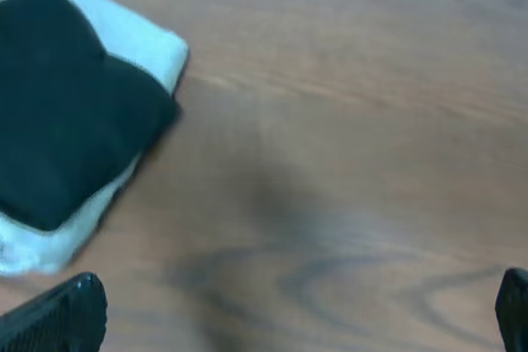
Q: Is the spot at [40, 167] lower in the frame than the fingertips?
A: no
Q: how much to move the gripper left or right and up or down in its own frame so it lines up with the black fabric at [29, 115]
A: left: 8 inches, down: 2 inches
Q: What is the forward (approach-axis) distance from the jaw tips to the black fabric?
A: 9 inches
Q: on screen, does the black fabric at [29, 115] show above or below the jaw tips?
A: above
